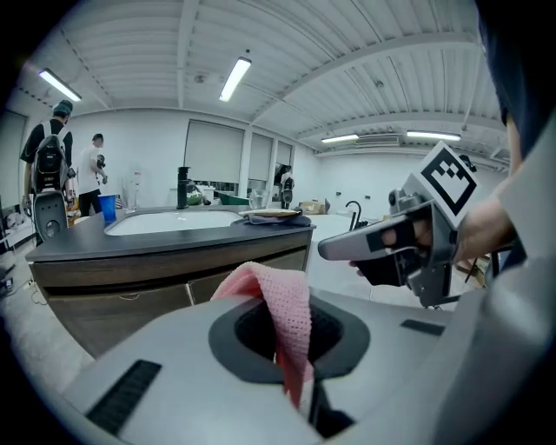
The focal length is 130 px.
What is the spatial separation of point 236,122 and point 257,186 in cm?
203.7

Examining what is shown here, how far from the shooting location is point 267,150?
12.790 ft

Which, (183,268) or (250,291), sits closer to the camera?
(250,291)

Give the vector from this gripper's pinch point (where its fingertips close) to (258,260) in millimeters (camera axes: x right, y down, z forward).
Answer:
(-66, 48, 230)

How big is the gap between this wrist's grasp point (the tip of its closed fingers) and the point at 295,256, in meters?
0.337

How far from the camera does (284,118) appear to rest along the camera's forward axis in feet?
9.882

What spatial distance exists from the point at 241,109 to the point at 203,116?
100.8cm

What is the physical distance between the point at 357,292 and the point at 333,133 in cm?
386.6

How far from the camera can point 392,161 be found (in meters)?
3.007

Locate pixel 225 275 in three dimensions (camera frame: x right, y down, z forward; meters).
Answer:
(-0.131, 0.128, 0.288)

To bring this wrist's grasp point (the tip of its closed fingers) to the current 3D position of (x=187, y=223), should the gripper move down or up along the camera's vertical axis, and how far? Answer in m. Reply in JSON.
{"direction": "up", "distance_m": 0.049}

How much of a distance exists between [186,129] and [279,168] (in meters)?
2.950

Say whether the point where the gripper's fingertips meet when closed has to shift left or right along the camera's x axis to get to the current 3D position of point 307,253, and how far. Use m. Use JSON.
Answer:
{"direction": "right", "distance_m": 0.090}

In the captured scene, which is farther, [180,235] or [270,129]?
[270,129]

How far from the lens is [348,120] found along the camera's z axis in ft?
8.492

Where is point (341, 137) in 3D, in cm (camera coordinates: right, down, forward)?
(168.5, -232.8, 305.2)

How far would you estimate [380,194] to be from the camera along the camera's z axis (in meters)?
3.432

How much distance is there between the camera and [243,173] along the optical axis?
368.0cm

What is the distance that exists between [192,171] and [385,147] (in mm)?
5318

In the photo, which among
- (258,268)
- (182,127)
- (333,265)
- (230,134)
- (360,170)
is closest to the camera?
(258,268)

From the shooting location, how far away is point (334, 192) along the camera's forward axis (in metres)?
4.704

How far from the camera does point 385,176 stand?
3254 millimetres

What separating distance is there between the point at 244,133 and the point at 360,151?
3.602 meters

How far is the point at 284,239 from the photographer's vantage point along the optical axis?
377mm

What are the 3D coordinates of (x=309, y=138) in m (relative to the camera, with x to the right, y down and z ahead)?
(0.968, -2.777, 3.867)

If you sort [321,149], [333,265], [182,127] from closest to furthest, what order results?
[333,265] → [182,127] → [321,149]
